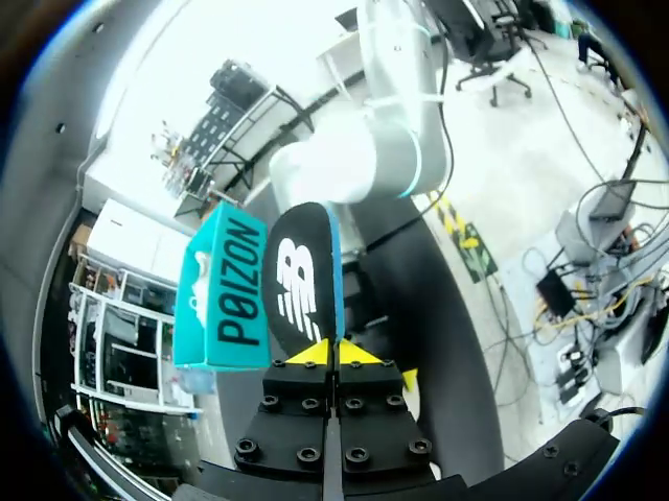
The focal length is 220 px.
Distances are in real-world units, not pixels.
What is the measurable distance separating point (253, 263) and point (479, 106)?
5.979ft

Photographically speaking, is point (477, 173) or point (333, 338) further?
point (477, 173)

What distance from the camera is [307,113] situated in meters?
2.491

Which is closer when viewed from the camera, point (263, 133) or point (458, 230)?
point (458, 230)

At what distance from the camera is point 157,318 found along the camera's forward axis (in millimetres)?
1976

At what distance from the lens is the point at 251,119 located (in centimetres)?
233.0

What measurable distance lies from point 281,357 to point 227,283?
0.198 m

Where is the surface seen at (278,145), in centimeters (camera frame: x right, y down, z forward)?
(-78.1, -152.2, 269.6)

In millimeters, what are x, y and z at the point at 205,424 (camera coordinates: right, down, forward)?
(-1568, 2029, 1724)

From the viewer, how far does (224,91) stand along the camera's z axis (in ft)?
5.268

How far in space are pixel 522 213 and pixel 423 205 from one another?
58.4 cm

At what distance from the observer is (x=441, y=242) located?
106.4cm

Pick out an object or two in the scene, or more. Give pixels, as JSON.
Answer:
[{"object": "insole", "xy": [304, 281]}]

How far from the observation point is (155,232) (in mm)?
2342

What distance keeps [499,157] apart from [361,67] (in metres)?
2.176

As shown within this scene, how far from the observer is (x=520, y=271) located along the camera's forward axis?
69.0 cm

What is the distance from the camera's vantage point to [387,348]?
1.019 ft

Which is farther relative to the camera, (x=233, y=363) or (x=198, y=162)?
(x=198, y=162)
